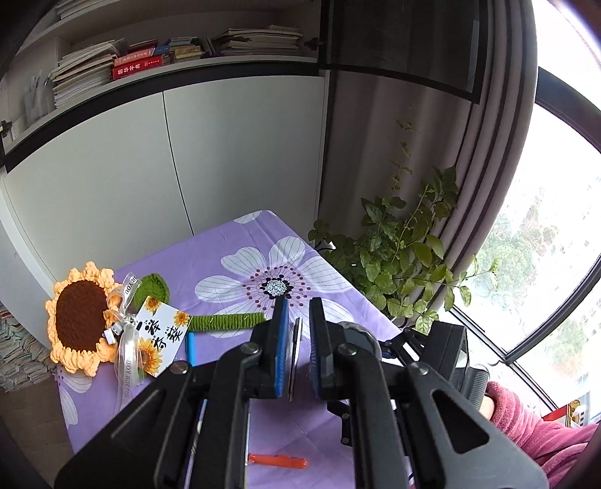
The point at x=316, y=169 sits 86.1 cm from the camera.
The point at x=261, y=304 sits 35.1 cm from the camera.
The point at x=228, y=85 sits 47.4 cm from the camera.
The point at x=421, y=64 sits 38.8 cm from the camera.
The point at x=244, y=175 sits 68.2 cm from the camera.
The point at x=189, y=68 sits 39.5 cm from the camera.
